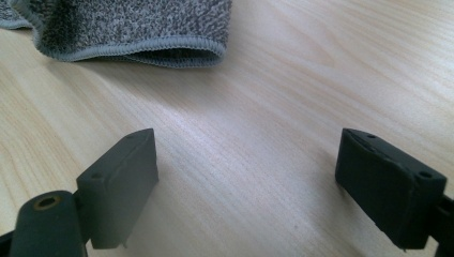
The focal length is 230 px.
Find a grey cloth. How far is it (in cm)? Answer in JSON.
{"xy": [169, 33], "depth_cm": 10.5}
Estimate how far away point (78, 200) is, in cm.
6.1
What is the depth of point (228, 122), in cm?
11.7
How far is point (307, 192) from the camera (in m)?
0.100
